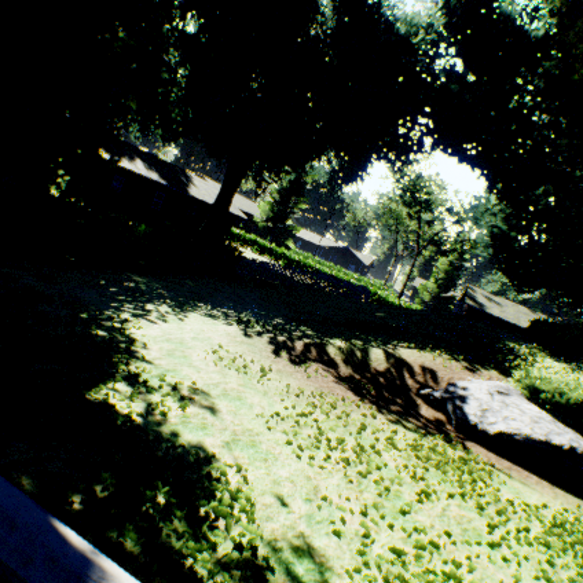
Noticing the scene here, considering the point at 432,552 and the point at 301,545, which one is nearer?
the point at 301,545

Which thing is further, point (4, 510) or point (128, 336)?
point (128, 336)

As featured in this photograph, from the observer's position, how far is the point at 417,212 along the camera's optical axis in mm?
63589

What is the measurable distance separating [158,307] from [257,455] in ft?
24.0

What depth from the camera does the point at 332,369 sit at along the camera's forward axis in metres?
11.6

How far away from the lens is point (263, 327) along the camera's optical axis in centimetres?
1285

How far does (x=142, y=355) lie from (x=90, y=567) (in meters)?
5.69

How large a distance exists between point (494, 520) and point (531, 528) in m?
0.83

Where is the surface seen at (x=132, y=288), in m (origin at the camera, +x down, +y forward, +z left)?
(-0.09, 14.58, 5.33)

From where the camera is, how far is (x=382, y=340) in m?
15.0

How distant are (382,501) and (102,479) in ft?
12.4

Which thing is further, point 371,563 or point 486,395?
point 486,395

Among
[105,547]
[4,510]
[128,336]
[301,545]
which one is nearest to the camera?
[4,510]

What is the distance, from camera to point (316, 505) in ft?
16.9

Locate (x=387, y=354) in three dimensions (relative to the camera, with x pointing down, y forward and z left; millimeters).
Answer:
(1916, 13342, -2863)

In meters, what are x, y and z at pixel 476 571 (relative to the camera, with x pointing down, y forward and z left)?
(3.36, 5.27, -2.21)

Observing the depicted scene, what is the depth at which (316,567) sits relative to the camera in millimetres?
4130

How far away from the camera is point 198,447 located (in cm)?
529

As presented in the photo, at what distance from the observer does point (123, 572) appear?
7.21 ft

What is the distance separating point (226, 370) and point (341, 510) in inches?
146

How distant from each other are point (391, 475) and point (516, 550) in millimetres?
1855

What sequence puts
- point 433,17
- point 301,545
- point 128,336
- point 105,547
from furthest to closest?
point 433,17
point 128,336
point 301,545
point 105,547

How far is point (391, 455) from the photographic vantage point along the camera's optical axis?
297 inches
